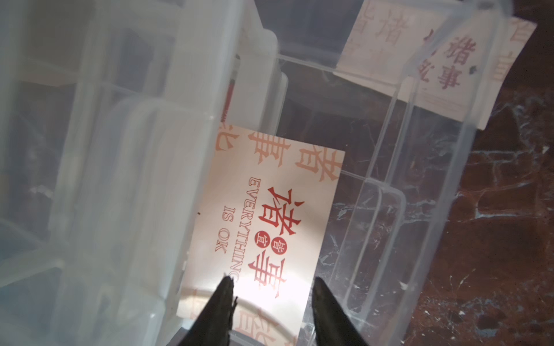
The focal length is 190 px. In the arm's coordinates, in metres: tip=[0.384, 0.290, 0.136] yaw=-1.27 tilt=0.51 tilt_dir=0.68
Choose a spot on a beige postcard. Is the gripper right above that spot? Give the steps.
Beige postcard: at (269, 227)
Where the gripper would land: (284, 250)
Offset right in the picture ~ -0.012 m
Offset up in the picture ~ 0.014 m
Picture right, in the arm's axes = (cos(yaw), sin(yaw)) = (cos(-1.27), sin(-1.27)) = (0.296, -0.955)
Picture up, in the arm's axes = (-sin(yaw), cos(yaw)) = (0.955, 0.296)
Move = offset right * picture right + offset up * picture up = -0.012 * (0.296, -0.955) + 0.014 * (0.955, 0.296) = (0.010, 0.016) m
New position = tip + move = (0.384, 0.290) + (0.010, 0.016) = (0.394, 0.306) m
Distance to move = sqrt(0.010**2 + 0.016**2) = 0.019 m
Lined up (within 0.02 m)? 0.019 < 0.02, so yes
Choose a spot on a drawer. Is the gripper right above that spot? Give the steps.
Drawer: at (435, 185)
Where the gripper would land: (284, 250)
Offset right in the picture ~ 0.137 m
Offset up in the picture ~ 0.042 m
Picture right, in the arm's axes = (cos(yaw), sin(yaw)) = (cos(-1.27), sin(-1.27)) = (0.296, -0.955)
Picture up, in the arm's axes = (-sin(yaw), cos(yaw)) = (0.955, 0.296)
Move = offset right * picture right + offset up * picture up = 0.137 * (0.296, -0.955) + 0.042 * (0.955, 0.296) = (0.081, -0.118) m
New position = tip + move = (0.384, 0.290) + (0.081, -0.118) = (0.465, 0.172) m
Distance to move = sqrt(0.081**2 + (-0.118)**2) = 0.143 m
Lined up (within 0.02 m)? 0.143 >= 0.02, so no
